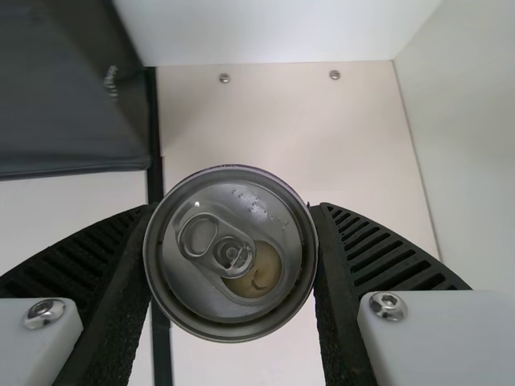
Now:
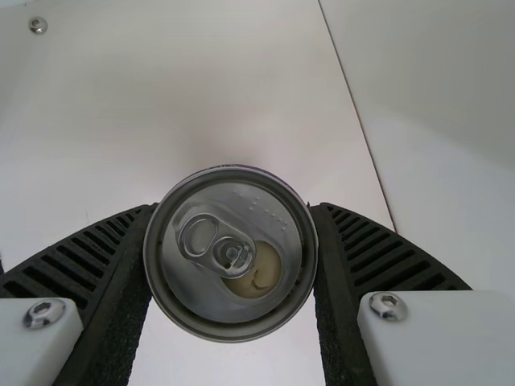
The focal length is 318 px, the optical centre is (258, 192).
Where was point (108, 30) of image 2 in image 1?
[267, 89]
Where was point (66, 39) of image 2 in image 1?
[240, 89]
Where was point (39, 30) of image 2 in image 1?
[225, 80]
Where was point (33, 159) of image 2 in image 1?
[203, 158]
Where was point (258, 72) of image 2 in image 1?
[358, 135]
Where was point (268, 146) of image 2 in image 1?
[359, 183]
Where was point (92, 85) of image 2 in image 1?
[251, 120]
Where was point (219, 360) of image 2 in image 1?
[304, 328]
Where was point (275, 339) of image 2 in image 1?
hidden
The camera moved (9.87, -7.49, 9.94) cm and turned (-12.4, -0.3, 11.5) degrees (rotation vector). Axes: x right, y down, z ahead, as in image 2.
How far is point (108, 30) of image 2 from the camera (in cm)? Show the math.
Same point in image 1: (267, 89)
Lens distortion: small
With the camera's turn undone = (267, 89) rotated by (12.4, 0.3, -11.5) degrees = (239, 6)
Disparity in x = 239 − 108 = 131 px
Pixels from centre = 239 − 258 = -19 px
Depth = (focal length × move right − pixels from centre × move ahead) ÷ disparity = (318 × 9.87 − (-19) × 9.94) ÷ 131 = (3138.66 − (-188.86)) ÷ 131 = 3327.52 ÷ 131 = 25.4 cm
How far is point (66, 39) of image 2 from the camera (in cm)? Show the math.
Same point in image 1: (240, 89)
Lens distortion: small
With the camera's turn undone = (240, 89) rotated by (12.4, 0.3, -11.5) degrees = (210, 13)
Disparity in x = 210 − 66 = 144 px
Pixels from centre = 210 − 258 = -48 px
Depth = (focal length × move right − pixels from centre × move ahead) ÷ disparity = (318 × 9.87 − (-48) × 9.94) ÷ 144 = (3138.66 − (-477.12)) ÷ 144 = 3615.78 ÷ 144 = 25.1 cm
